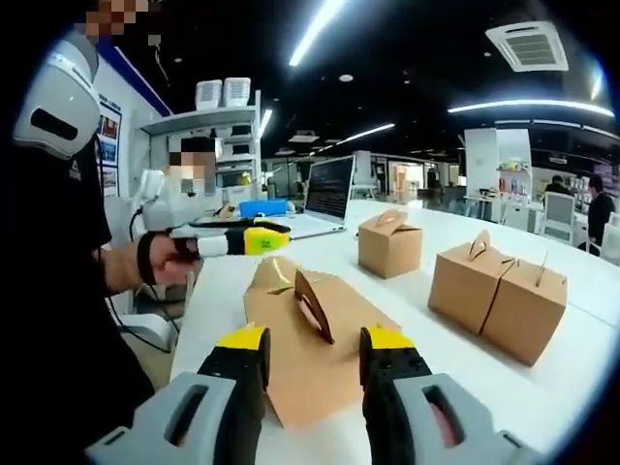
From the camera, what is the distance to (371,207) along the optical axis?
1.24 metres

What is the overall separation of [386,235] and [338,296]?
0.21 metres

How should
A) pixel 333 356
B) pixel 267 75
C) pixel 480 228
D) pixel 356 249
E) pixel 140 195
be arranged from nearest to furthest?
pixel 333 356 < pixel 140 195 < pixel 356 249 < pixel 480 228 < pixel 267 75

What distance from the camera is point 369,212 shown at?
3.487 feet

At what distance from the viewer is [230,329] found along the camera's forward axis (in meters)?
0.23

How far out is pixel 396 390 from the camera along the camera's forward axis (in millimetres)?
49

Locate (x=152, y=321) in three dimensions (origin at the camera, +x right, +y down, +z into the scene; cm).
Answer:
(-37.9, 20.4, 33.1)

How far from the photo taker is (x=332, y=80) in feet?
9.00

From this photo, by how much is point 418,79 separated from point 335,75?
1368 millimetres

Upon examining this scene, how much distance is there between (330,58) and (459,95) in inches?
94.24

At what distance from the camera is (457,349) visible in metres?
0.16

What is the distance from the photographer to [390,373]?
0.06m

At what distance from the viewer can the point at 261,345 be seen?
8.6cm

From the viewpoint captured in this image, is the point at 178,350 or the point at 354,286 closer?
the point at 178,350

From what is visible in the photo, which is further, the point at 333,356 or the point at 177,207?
the point at 177,207

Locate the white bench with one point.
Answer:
(542, 387)

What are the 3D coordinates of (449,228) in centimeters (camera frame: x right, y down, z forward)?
(52.0, -2.2, 66.8)

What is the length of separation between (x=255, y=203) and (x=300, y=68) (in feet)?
8.77
